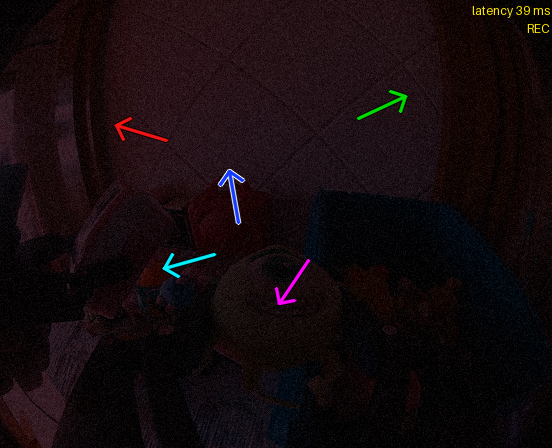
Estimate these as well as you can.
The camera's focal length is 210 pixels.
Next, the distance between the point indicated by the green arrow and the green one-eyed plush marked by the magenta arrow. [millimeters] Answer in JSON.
{"estimate_mm": 784}
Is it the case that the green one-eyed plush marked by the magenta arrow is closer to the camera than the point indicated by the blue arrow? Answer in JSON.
{"estimate": true}
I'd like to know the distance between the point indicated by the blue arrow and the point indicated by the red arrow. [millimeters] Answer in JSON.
{"estimate_mm": 690}
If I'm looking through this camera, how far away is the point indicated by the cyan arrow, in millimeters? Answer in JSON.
{"estimate_mm": 621}
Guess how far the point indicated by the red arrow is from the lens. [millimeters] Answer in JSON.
{"estimate_mm": 738}
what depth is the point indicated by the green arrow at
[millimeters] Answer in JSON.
{"estimate_mm": 506}
